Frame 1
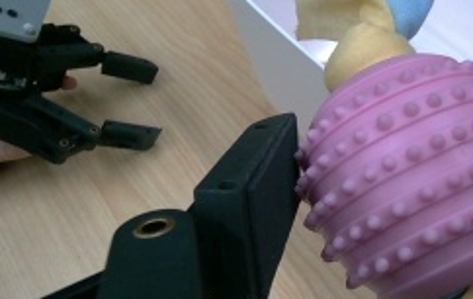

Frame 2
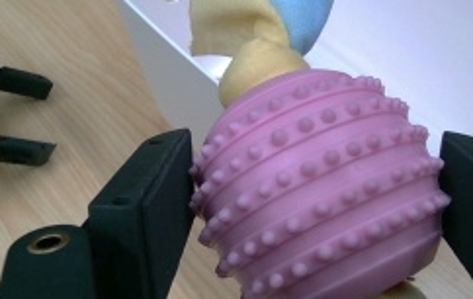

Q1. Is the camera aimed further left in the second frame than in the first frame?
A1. no

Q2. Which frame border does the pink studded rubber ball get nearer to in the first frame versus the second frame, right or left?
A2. right

